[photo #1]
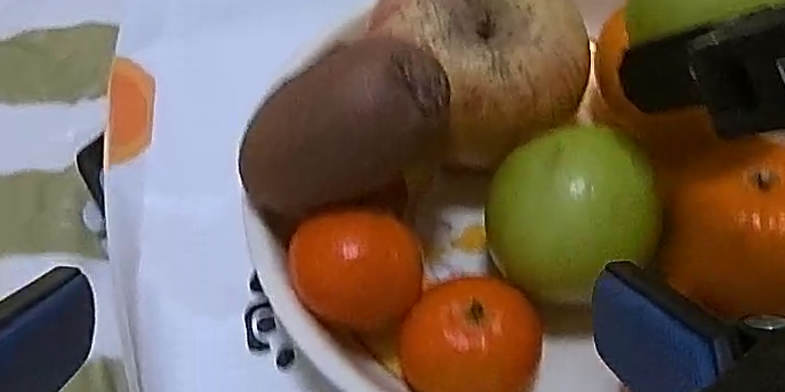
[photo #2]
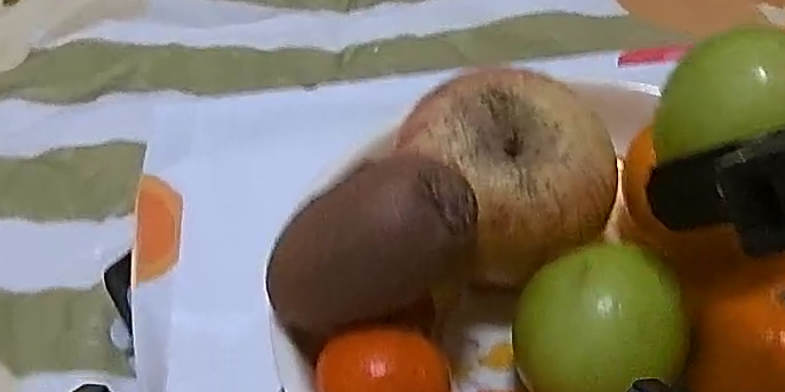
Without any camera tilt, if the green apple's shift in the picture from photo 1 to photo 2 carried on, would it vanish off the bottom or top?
Bottom
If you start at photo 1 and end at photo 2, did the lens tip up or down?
Up
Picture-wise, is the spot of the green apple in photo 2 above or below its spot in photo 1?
Below
